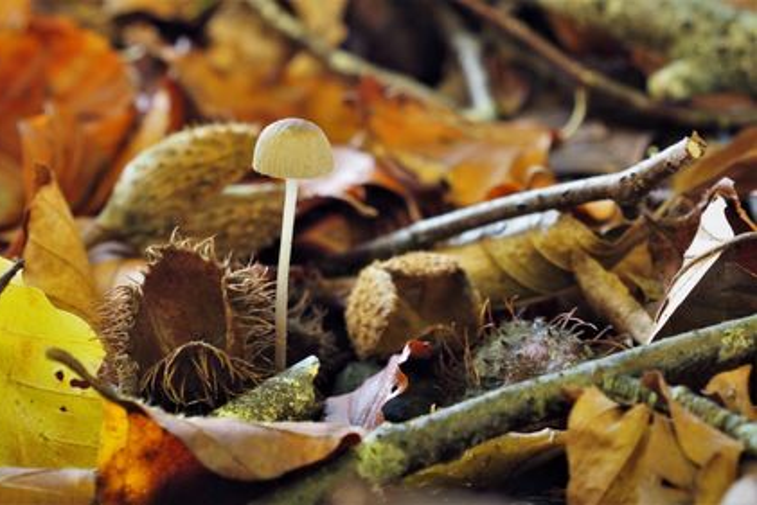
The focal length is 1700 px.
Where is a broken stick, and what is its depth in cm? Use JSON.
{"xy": [525, 205], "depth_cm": 22.8}
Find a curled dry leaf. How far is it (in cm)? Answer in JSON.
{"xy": [202, 453], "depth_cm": 18.2}
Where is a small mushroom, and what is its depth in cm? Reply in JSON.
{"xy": [292, 166], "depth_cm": 20.0}
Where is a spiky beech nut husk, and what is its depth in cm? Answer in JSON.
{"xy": [189, 329], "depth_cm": 20.5}
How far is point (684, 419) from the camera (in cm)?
18.1
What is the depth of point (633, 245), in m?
0.231
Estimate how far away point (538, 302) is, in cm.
23.3
